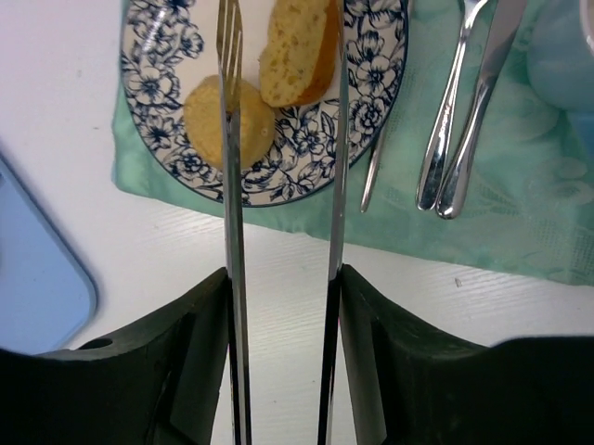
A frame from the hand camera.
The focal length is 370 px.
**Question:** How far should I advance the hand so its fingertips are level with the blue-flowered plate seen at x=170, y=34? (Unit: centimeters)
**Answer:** Around 21.5 centimeters forward.

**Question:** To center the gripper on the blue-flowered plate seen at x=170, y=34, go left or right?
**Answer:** I'm going with left.

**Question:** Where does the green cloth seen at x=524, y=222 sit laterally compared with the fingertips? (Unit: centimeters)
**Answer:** Looks like 15.6 centimeters right.

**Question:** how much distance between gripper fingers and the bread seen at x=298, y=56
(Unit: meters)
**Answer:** My estimate: 0.145 meters.

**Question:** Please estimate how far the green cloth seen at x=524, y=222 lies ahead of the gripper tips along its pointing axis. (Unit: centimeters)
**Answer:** 7.5 centimeters in the pointing direction.

